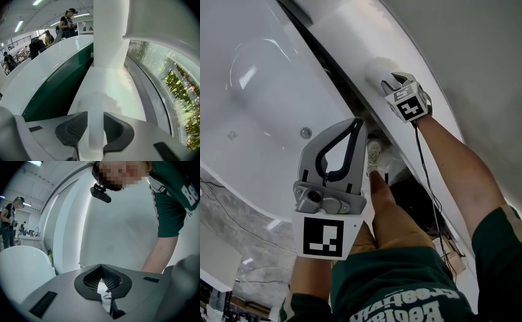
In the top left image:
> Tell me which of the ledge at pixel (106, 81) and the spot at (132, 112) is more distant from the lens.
ledge at pixel (106, 81)
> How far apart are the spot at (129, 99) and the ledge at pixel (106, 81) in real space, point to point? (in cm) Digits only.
12.7
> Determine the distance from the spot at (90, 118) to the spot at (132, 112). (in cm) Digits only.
14.1
